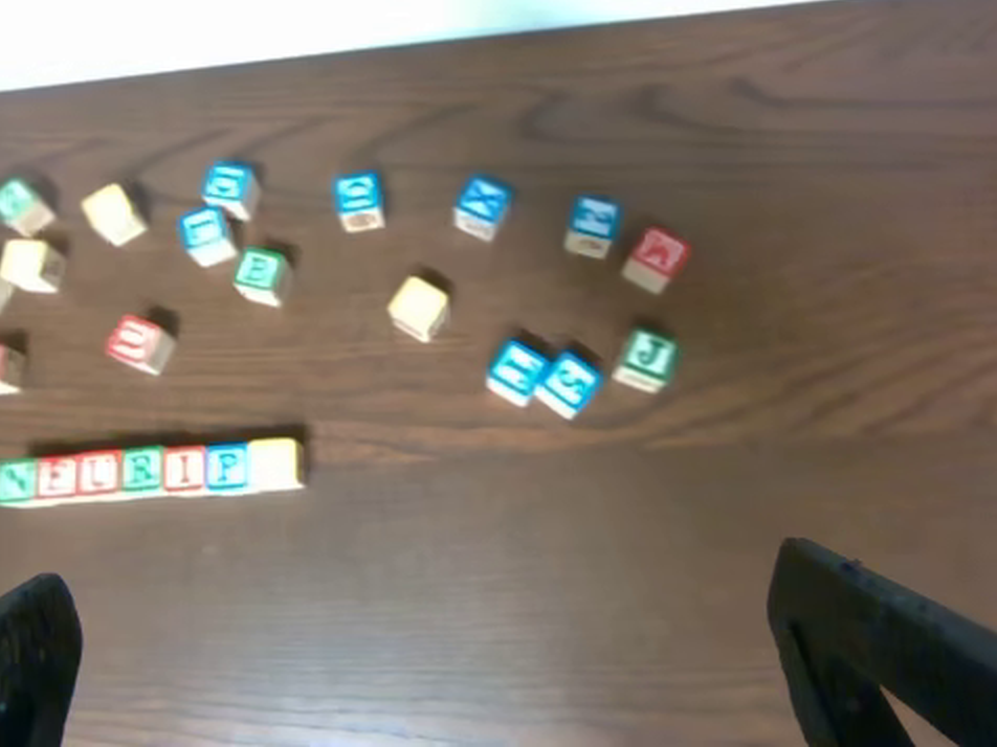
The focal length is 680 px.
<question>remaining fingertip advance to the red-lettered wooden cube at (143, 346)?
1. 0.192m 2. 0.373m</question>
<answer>2. 0.373m</answer>
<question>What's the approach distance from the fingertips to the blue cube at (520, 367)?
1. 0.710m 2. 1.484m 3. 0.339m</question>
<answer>3. 0.339m</answer>
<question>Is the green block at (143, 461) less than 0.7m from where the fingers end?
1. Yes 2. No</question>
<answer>1. Yes</answer>
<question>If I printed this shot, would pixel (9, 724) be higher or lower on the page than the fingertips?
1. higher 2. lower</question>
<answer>2. lower</answer>
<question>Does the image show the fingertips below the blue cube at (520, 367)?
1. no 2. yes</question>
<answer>2. yes</answer>
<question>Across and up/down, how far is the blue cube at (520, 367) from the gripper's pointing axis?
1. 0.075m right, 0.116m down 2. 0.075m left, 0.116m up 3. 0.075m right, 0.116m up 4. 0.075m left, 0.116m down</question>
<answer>1. 0.075m right, 0.116m down</answer>
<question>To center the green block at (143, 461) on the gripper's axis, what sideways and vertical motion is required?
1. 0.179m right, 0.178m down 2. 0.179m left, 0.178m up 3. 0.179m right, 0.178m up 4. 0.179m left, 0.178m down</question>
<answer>4. 0.179m left, 0.178m down</answer>
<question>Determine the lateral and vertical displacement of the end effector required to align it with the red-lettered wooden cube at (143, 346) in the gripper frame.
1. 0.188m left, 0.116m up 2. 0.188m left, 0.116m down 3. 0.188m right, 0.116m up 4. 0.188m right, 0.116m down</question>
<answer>2. 0.188m left, 0.116m down</answer>
